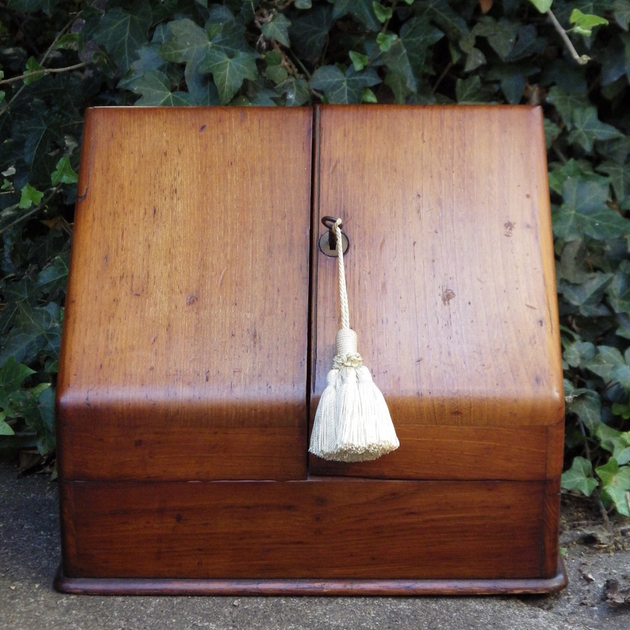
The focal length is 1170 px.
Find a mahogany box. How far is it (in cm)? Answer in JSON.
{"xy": [265, 351], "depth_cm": 87.9}
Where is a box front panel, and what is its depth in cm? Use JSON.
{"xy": [310, 528], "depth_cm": 88.5}
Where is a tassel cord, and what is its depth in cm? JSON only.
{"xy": [341, 277], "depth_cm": 87.9}
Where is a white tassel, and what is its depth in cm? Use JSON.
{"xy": [351, 400], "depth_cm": 83.1}
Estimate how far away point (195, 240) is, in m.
0.910
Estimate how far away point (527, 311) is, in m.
0.890
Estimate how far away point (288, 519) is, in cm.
88.4
